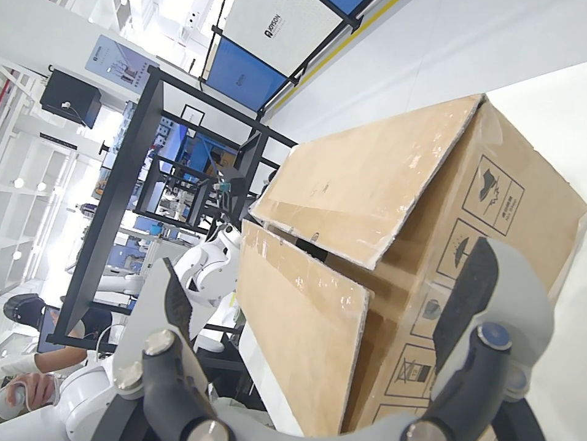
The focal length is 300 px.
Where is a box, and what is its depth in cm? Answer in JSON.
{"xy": [342, 330], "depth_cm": 16.7}
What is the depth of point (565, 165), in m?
0.272
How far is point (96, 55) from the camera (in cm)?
263.5
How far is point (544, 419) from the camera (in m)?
0.229
